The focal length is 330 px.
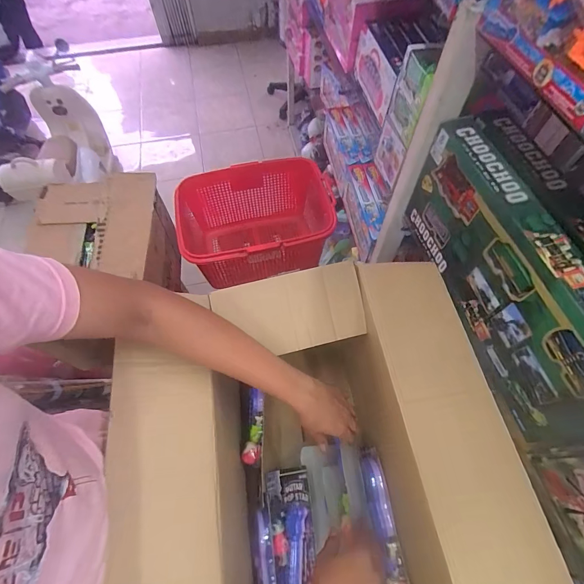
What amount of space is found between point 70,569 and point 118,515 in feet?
0.383

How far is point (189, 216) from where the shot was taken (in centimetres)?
99.2

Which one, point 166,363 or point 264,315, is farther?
point 264,315

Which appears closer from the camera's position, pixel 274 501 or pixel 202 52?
pixel 274 501

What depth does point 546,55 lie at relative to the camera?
392mm

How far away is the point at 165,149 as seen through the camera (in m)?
2.226

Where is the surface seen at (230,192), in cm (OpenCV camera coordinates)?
(-17.6, -28.6, 96.1)

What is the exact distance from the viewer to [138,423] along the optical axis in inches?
17.46

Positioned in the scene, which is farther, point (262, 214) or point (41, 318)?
point (262, 214)

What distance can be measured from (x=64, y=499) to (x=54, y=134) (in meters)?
2.181

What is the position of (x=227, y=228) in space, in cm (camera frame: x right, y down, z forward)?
(-20.5, -20.1, 105.3)

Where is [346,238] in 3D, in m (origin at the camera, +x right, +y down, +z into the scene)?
(0.229, -0.224, 1.393)

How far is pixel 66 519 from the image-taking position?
30.8 centimetres

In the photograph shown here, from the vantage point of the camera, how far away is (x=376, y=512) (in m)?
0.621

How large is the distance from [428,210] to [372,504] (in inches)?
23.74

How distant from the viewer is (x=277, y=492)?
70.1 cm

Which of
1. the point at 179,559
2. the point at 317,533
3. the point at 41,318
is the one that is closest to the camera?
the point at 41,318

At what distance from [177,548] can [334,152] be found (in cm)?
122.7

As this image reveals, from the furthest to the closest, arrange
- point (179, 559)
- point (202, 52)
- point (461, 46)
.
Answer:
1. point (202, 52)
2. point (461, 46)
3. point (179, 559)

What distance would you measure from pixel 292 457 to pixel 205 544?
0.376 meters

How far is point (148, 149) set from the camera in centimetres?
222.9

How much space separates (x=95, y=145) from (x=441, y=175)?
2012mm

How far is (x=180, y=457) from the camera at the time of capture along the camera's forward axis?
0.450 m
